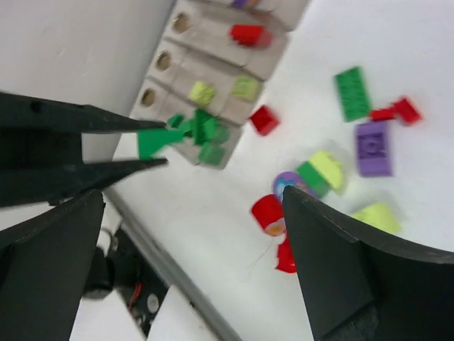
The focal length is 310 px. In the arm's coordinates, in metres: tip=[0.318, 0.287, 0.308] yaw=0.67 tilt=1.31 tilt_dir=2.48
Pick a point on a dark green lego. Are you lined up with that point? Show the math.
Dark green lego: at (356, 107)
Where the gripper would land, going straight down: (371, 232)
Error right in the picture ≈ 0.014 m (measured in the arm's xy plane; from this camera angle, the point appears left of the landing spot)
Error up in the picture ≈ 0.140 m
Picture right, in the arm's axes = (cos(yaw), sin(yaw)) = (cos(0.67), sin(0.67)) = (0.784, 0.621)
Picture up, in the arm's axes = (-sin(yaw), cos(yaw)) = (-0.621, 0.784)
Move = error right * picture right + error up * picture up = 0.014 * (0.784, 0.621) + 0.140 * (-0.621, 0.784) = (-0.076, 0.118) m
New position = tip + move = (0.318, 0.287) + (-0.076, 0.118) = (0.242, 0.405) m
Distance to move = sqrt((-0.076)^2 + 0.118^2) = 0.140 m
Lined up (within 0.02 m)? 0.140 >= 0.02, so no
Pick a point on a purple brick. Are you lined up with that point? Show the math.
Purple brick: at (372, 143)
Where the gripper would land, going straight down: (371, 232)
Error right in the picture ≈ 0.024 m
Error up in the picture ≈ 0.090 m
Picture right, in the arm's axes = (cos(yaw), sin(yaw)) = (cos(0.67), sin(0.67)) = (0.784, 0.621)
Picture up, in the arm's axes = (-sin(yaw), cos(yaw)) = (-0.621, 0.784)
Move = error right * picture right + error up * picture up = 0.024 * (0.784, 0.621) + 0.090 * (-0.621, 0.784) = (-0.037, 0.085) m
New position = tip + move = (0.318, 0.287) + (-0.037, 0.085) = (0.281, 0.372) m
Distance to move = sqrt((-0.037)^2 + 0.085^2) = 0.093 m
Lined up (within 0.02 m)? 0.093 >= 0.02, so no
